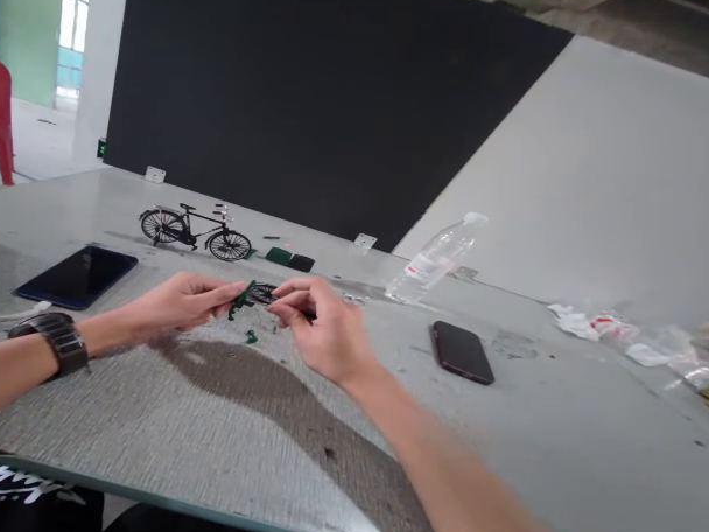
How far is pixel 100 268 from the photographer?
1.285 feet

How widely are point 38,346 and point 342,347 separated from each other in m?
0.236

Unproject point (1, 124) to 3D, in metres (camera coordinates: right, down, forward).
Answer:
(-2.006, -1.113, 1.734)

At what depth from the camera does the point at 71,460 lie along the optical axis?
18.9cm

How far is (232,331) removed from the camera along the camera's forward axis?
39.7cm

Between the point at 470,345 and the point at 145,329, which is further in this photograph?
the point at 470,345

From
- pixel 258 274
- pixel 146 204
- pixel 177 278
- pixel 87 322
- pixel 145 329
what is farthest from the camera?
pixel 146 204

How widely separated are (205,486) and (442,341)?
447mm

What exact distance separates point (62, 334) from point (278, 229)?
2.017 feet

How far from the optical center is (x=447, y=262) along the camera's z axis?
691mm

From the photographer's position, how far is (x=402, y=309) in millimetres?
682

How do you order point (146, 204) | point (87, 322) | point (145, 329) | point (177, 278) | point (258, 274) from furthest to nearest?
point (146, 204), point (258, 274), point (177, 278), point (145, 329), point (87, 322)

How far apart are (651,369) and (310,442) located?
929mm

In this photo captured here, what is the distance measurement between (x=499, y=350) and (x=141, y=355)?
58.7 cm

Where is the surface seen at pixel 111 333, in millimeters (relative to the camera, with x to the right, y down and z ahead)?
(-196, 72, 253)

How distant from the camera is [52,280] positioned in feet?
1.094

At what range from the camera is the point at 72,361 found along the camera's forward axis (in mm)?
231

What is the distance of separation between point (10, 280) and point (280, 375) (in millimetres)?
322

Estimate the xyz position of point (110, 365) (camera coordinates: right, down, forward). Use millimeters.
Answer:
(-214, 118, 273)

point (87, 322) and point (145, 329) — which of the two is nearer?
point (87, 322)

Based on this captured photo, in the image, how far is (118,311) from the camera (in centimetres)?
26.0

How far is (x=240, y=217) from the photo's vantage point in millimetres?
768
